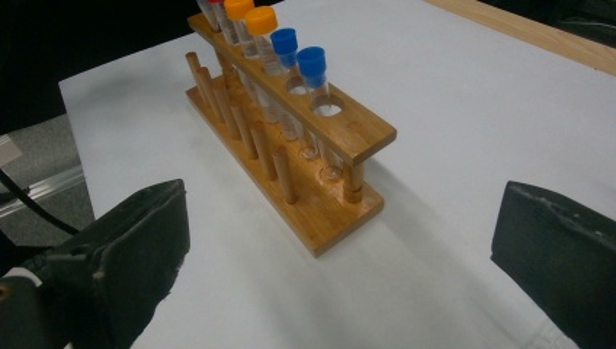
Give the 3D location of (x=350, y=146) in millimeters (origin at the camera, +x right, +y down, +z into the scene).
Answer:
(24, -16, 179)

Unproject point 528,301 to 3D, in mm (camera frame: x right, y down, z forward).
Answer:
(139, 81, 198)

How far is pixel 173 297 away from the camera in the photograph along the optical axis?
21.8cm

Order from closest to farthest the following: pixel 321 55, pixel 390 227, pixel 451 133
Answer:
1. pixel 321 55
2. pixel 390 227
3. pixel 451 133

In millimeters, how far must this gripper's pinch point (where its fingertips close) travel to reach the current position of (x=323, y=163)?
151

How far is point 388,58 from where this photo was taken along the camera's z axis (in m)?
0.38

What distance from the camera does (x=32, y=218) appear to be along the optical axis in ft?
3.54

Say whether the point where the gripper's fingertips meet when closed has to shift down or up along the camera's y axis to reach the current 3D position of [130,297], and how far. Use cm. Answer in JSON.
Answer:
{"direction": "down", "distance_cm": 1.8}

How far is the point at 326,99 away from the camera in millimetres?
197

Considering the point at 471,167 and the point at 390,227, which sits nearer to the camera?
the point at 390,227

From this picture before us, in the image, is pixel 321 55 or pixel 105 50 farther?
pixel 105 50

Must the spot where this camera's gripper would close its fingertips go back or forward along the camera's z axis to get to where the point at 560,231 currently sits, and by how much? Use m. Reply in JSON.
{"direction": "back", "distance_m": 0.048}

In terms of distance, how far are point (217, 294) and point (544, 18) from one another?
1706 mm

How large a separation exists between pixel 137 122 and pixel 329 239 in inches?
10.16

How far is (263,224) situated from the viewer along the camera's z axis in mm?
250

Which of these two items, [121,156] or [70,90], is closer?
[121,156]

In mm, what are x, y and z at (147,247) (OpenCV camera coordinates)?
(-35, 16, 68)

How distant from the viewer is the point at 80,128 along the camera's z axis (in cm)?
34.8

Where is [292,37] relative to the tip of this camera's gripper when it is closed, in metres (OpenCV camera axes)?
(-0.018, -0.090, 0.080)

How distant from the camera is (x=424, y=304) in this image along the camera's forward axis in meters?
0.20

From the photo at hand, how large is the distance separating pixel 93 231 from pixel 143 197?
1.6 cm

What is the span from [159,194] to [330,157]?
0.18m

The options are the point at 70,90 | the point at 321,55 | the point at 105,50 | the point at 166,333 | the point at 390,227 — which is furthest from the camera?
the point at 105,50

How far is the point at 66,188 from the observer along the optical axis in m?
1.15

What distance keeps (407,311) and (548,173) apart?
6.75 inches

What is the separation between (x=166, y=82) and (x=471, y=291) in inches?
15.32

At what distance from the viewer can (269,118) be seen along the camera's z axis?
298 mm
